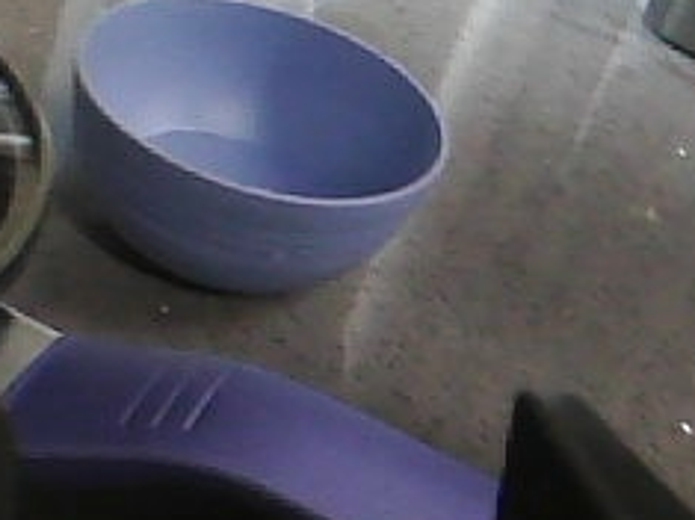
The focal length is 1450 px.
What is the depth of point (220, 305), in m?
0.55
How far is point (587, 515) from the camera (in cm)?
9.2
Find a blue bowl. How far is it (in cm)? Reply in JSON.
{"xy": [255, 149], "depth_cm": 62.2}
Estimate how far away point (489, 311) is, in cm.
59.4
